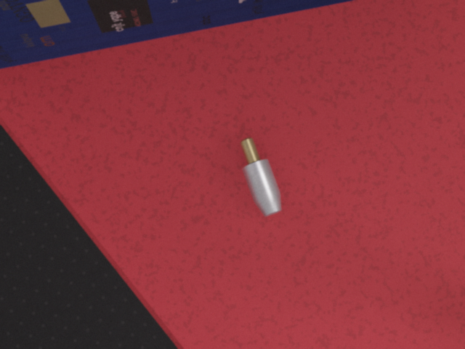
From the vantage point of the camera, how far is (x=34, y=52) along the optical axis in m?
0.353

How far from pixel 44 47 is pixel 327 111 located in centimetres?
11.7

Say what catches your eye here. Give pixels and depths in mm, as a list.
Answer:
- plug (260,179): 347 mm

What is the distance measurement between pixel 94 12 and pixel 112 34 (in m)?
0.027

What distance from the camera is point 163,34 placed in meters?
0.363

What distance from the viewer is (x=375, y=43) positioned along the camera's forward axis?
1.204 ft

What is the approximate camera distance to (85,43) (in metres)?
0.355

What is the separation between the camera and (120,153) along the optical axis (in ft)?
1.180

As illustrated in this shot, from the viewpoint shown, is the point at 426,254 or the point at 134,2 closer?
the point at 134,2

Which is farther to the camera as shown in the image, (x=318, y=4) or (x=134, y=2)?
(x=318, y=4)

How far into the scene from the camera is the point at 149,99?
363mm

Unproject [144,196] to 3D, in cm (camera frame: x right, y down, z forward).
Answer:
(-3.6, 0.9, 35.7)

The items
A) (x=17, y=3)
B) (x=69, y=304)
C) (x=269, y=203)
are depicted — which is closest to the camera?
(x=17, y=3)

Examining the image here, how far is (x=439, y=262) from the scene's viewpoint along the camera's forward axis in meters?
0.353

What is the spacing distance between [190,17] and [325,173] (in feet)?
0.272

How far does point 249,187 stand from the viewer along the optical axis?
35.1 cm

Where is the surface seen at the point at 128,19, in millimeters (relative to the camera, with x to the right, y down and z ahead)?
(-40, -59, 338)

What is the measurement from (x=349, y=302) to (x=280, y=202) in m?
0.048
